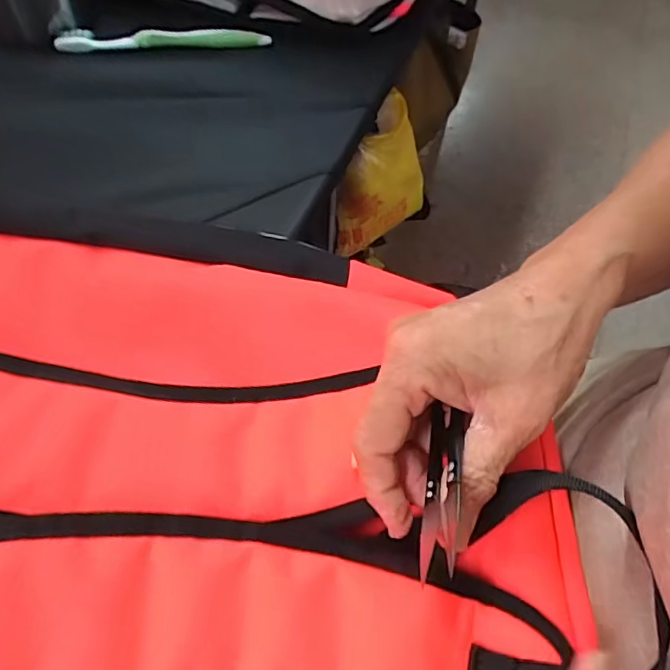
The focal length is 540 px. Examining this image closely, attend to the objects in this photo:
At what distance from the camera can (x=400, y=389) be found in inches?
8.49

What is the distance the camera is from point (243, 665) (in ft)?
0.662

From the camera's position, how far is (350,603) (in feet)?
0.736

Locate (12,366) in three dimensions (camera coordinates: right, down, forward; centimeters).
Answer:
(-15.7, 1.5, 26.3)

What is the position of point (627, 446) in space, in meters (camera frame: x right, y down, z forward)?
(0.149, 0.056, 0.275)

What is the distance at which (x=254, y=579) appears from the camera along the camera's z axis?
0.219 metres

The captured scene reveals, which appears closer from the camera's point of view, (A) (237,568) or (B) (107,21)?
(A) (237,568)

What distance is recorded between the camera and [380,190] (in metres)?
0.748

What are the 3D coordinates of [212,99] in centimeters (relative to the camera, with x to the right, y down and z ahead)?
(-10.0, -19.2, 44.1)

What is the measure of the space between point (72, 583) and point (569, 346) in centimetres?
20.8

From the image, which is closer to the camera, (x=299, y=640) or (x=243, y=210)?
(x=299, y=640)

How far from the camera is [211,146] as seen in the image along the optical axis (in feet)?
1.327

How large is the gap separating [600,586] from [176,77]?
0.475 metres

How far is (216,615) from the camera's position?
208mm

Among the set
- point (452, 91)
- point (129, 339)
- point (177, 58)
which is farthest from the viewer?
point (452, 91)

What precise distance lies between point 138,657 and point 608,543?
0.202m

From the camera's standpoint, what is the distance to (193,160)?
0.395 metres

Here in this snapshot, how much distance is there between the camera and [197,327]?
1.028ft

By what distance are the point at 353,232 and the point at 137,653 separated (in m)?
0.675

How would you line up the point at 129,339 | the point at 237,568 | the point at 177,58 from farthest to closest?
the point at 177,58, the point at 129,339, the point at 237,568

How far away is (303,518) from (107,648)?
93 millimetres

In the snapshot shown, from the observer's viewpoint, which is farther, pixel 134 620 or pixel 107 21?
pixel 107 21
